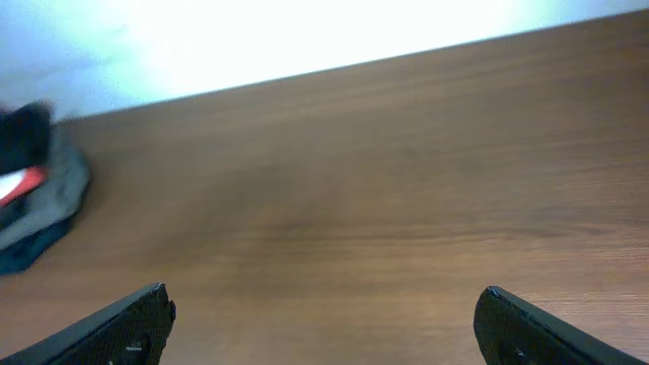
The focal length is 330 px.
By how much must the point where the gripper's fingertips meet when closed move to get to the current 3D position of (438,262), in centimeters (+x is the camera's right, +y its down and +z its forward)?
(14.0, 6.2, 29.8)

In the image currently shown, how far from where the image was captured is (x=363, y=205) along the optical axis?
0.467m

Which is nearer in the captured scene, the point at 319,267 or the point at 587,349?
the point at 587,349

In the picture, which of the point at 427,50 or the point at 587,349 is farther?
the point at 427,50

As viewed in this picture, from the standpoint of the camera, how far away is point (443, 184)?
17.95 inches

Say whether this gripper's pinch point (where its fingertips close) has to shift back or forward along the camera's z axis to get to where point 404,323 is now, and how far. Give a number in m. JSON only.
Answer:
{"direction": "forward", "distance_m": 0.266}

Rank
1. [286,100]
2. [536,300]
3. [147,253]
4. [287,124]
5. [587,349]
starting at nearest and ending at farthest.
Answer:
[587,349], [536,300], [147,253], [287,124], [286,100]

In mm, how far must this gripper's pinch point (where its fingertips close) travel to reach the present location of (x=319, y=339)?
313

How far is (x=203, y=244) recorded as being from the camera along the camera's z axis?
493 millimetres

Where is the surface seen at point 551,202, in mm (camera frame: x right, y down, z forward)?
(284, 26, 403)

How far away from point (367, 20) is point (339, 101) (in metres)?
0.158

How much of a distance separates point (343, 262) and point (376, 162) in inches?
6.61

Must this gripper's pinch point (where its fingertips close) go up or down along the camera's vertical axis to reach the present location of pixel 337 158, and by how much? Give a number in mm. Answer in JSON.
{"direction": "up", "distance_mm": 72}

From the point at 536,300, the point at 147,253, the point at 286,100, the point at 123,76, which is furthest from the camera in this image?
the point at 123,76

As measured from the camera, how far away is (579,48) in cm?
55.4

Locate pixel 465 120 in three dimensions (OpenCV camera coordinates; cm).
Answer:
(22.8, -9.7, 51.7)

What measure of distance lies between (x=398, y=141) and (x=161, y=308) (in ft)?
1.554

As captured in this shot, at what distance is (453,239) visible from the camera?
0.405m

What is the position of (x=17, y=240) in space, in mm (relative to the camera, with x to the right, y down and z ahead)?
(-509, 100, 546)

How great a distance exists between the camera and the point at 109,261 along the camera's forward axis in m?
0.519

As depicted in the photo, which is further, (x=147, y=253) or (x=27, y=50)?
(x=27, y=50)

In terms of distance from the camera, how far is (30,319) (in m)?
0.486

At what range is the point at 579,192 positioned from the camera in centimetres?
40.1

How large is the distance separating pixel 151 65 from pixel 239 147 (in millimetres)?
300

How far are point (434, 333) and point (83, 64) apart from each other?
84.7 centimetres

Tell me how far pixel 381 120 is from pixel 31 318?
623mm

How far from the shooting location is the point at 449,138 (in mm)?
502
